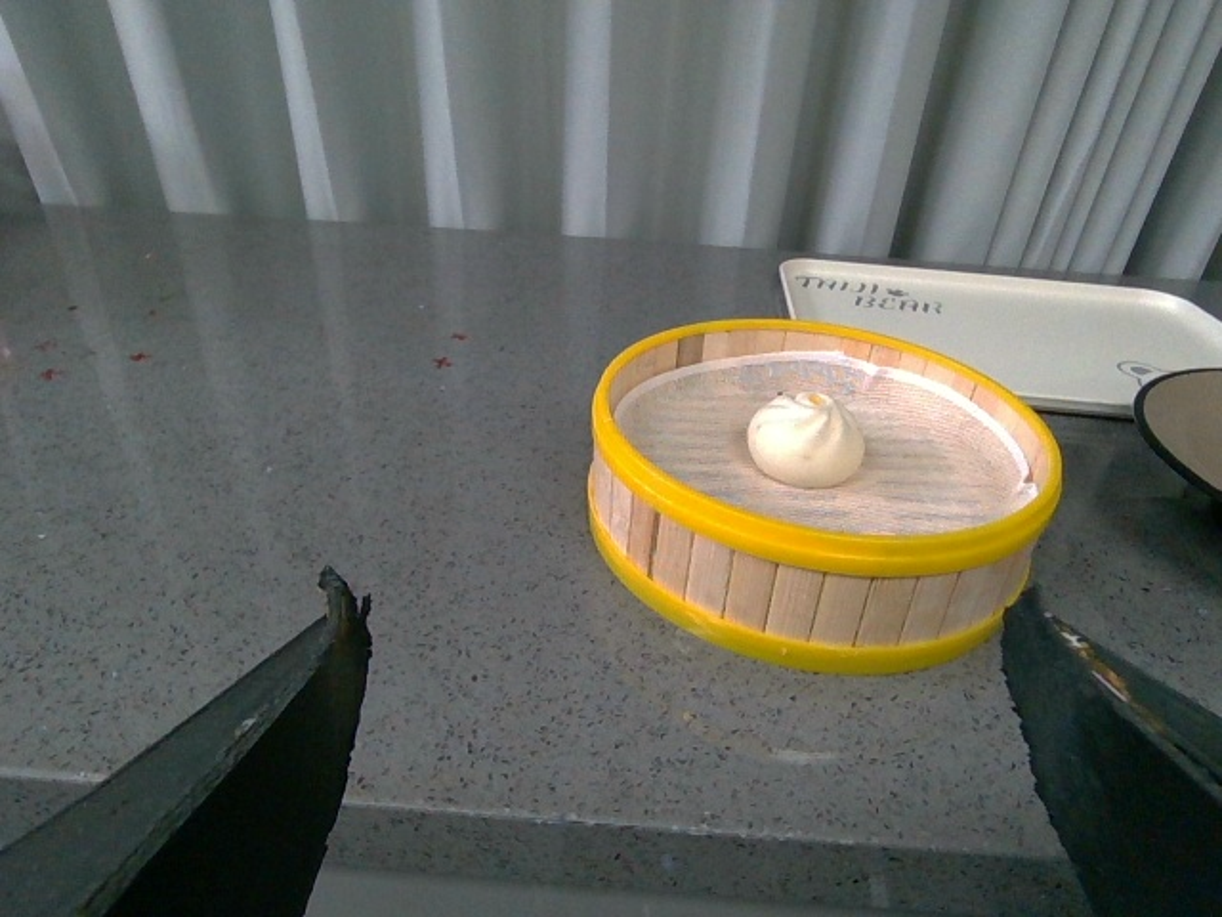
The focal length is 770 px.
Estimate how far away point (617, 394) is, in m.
0.389
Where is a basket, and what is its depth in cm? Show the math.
Position in the image: (791, 593)
Opposite edges: (594, 452), (1036, 541)
Size in pixels = √((1036 − 594)² + (541 − 452)²) = 451 px
Real size ≈ 18.5 cm
Depth = focal length × real size ÷ size in pixels = 770 × 18.5 ÷ 451 = 31.6 cm
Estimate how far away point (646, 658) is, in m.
0.312
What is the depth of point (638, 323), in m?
0.619
